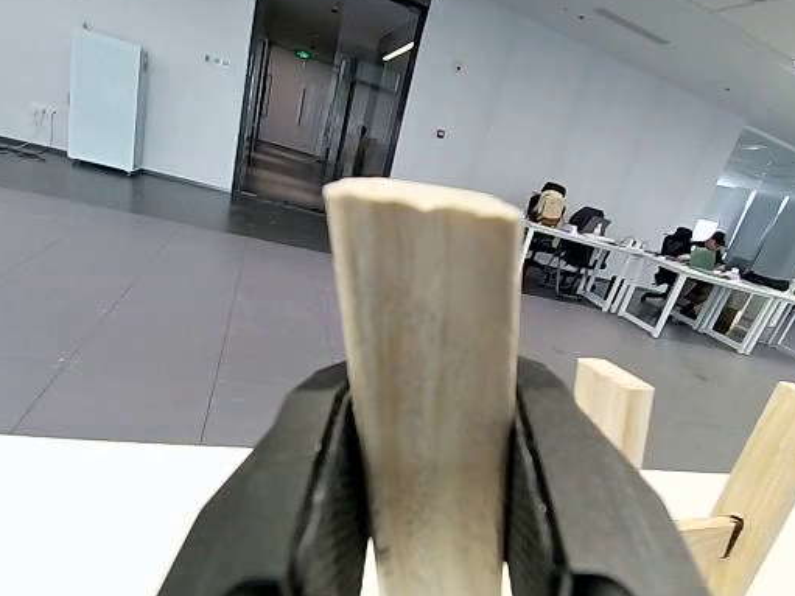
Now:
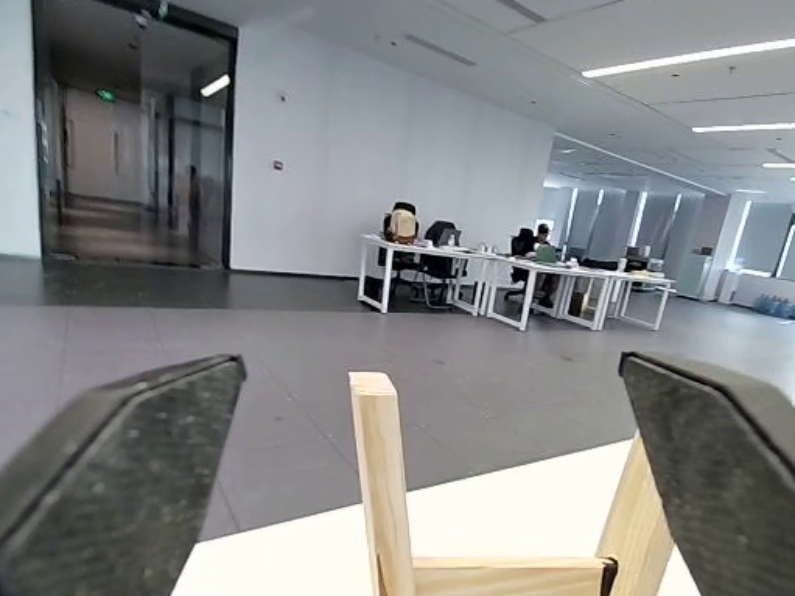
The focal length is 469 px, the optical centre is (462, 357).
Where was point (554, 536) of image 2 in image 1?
hidden
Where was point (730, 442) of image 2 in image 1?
on the gripper
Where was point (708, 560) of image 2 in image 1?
on the gripper
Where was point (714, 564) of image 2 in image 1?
on the gripper
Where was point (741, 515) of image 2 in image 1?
on the gripper
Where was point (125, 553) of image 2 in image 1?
on the gripper
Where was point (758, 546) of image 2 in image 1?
on the gripper
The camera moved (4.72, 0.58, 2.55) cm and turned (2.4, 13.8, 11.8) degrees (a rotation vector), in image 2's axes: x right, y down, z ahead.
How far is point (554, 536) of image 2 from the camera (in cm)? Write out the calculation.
In image 1: hidden, so can't triangulate
Depth: about 51.2 cm
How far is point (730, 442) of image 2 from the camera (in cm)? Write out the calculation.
In image 1: it moves with the camera, so can't triangulate
Depth: about 6.3 cm
